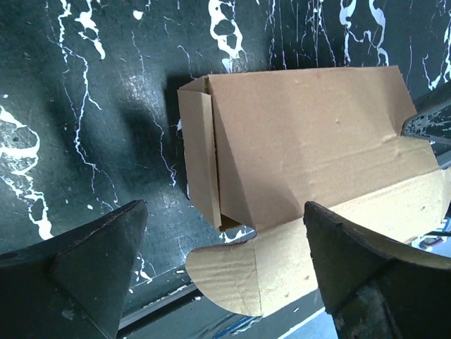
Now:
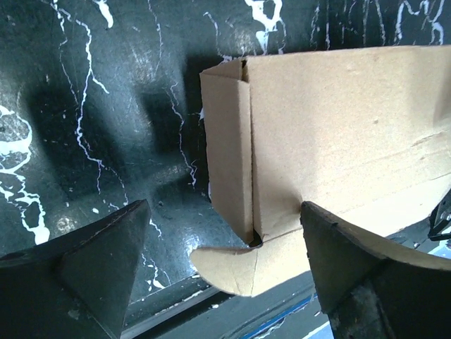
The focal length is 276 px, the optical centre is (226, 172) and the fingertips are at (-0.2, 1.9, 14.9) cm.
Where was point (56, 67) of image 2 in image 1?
[60, 90]
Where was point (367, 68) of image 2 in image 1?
[314, 82]
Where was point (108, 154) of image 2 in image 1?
[101, 159]
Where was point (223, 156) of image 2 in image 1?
[195, 158]
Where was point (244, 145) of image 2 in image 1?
[208, 143]
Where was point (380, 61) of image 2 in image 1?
[323, 77]
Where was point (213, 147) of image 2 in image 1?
[189, 150]
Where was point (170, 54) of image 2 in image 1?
[151, 78]
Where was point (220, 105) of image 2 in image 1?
[191, 113]
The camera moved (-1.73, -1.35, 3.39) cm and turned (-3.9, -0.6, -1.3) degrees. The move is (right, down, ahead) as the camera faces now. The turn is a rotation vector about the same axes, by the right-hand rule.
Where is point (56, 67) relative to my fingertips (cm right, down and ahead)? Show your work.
In image 1: (60, 90)
Lens distortion: small
Without the rotation = (60, 90) rotated by (3.9, 0.6, 1.3) degrees = (62, 66)
Parallax in x = 62 − 56 = 6 px, too small to triangulate
Estimated depth ≈ 13.0 cm
Right of the camera = (x − centre x) × depth / focal length = (56 − 226) × 13.0 / 276 = -8.0 cm
Down from the camera = (y − centre y) × depth / focal length = (67 − 172) × 13.0 / 276 = -4.9 cm
From the fingertips = (right, down, depth) − fingertips = (-8.0, -4.9, 13.0) − (-0.2, 1.9, 14.9) = (-7.8, -6.8, -1.9) cm
If I closed now, would that point be between the fingertips? no
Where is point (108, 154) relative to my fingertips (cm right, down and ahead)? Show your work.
In image 1: (101, 159)
Lens distortion: small
Without the rotation = (101, 159) rotated by (3.9, 0.6, 1.3) degrees = (104, 137)
Parallax in y = 137 − 154 = -17 px
Pixels from centre = 137 − 172 = -35 px
Depth = (focal length × move down − pixels from centre × move ahead) / parallax = (276 × (-1.35) − (-35) × 3.39) / (-17) = (-372.6 − (-118.65)) / (-17) = -253.95 / (-17) = 14.9 cm
Right of the camera = (x − centre x) × depth / focal length = (108 − 226) × 14.9 / 276 = -6.4 cm
Down from the camera = (y − centre y) × depth / focal length = (154 − 172) × 14.9 / 276 = -1.0 cm
From the fingertips = (right, down, depth) − fingertips = (-6.4, -1.0, 14.9) − (-0.2, 1.9, 14.9) = (-6.2, -2.9, 0.0) cm
If I closed now, would that point be between the fingertips? no
